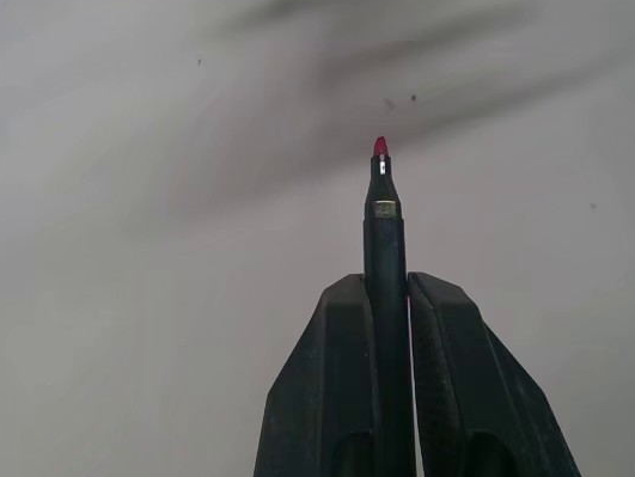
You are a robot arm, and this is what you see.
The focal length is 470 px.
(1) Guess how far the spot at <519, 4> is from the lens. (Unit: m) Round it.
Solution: It's 0.19 metres away.
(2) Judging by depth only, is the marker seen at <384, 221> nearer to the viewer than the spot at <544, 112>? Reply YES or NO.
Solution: YES
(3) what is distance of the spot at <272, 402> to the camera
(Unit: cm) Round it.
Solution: Somewhere near 7 centimetres.
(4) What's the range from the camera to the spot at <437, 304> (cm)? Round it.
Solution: The camera is 8 centimetres from the spot at <437, 304>.
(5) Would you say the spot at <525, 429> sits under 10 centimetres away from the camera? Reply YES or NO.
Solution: YES
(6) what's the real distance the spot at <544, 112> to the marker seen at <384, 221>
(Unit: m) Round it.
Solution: My estimate is 0.10 metres.
